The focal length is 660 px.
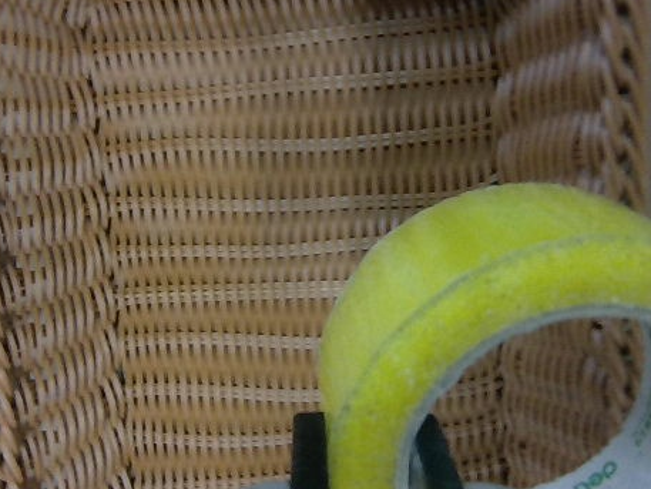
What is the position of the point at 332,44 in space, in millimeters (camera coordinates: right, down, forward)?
(3, -85, 278)

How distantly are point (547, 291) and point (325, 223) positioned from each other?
0.554 ft

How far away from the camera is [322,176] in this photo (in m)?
0.287

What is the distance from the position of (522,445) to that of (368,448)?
170mm

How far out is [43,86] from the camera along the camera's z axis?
0.857 feet

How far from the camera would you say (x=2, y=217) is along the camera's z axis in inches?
9.53

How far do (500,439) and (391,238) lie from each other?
0.168 m

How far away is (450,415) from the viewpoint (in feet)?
0.969

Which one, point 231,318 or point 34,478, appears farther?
point 231,318

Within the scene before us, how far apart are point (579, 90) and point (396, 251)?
0.364ft

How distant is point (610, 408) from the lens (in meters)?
0.212

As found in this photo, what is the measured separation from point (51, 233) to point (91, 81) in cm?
6.9

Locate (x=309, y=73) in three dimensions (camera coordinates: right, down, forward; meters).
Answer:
(-0.007, -0.073, 0.280)

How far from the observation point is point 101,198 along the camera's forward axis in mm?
288

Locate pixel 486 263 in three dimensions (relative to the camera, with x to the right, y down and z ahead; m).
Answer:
(0.031, 0.004, 0.129)

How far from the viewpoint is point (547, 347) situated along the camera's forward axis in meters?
0.252

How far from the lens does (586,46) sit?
0.217 m

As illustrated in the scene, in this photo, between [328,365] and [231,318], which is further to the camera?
[231,318]

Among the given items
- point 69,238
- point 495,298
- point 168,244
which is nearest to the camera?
point 495,298

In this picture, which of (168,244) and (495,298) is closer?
(495,298)

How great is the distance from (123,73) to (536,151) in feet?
0.574

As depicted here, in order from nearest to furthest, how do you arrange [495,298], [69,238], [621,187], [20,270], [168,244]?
[495,298]
[621,187]
[20,270]
[69,238]
[168,244]

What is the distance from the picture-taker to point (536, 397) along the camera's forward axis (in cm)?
26.5
